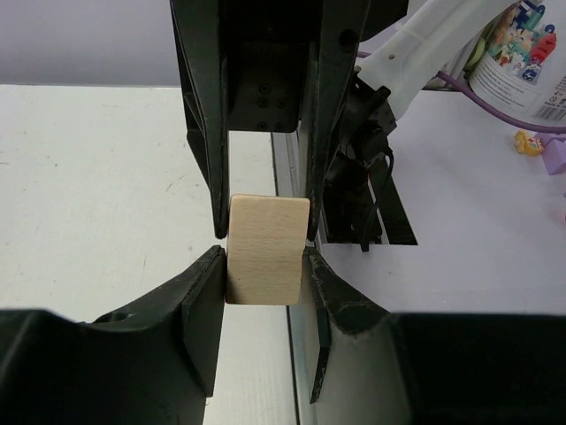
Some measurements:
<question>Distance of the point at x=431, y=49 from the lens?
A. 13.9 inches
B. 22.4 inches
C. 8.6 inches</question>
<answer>A.</answer>
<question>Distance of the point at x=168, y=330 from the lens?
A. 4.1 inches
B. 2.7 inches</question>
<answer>B.</answer>
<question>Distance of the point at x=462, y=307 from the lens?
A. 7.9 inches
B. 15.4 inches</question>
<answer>B.</answer>
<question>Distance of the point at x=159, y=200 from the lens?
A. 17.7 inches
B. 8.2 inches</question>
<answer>A.</answer>
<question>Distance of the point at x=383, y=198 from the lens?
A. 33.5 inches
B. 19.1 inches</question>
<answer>B.</answer>
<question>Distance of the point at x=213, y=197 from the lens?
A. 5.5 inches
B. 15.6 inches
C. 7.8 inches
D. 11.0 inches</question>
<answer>A.</answer>
